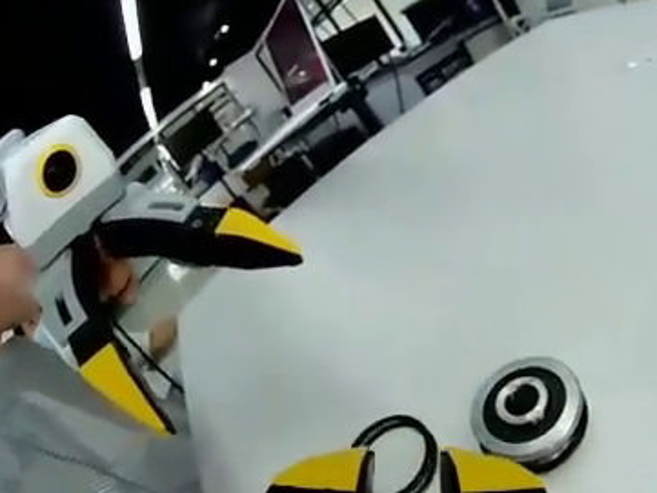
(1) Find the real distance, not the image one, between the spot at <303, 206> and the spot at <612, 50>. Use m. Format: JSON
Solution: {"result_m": 0.54}
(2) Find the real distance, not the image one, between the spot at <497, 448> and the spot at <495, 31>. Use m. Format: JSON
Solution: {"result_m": 2.45}
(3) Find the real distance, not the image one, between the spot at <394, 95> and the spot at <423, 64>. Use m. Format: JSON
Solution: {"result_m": 0.24}
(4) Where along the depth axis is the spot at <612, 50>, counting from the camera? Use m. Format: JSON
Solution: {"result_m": 0.39}
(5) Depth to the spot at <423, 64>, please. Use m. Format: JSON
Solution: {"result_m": 1.88}
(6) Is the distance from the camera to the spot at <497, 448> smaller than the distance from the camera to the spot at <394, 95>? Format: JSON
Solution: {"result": true}
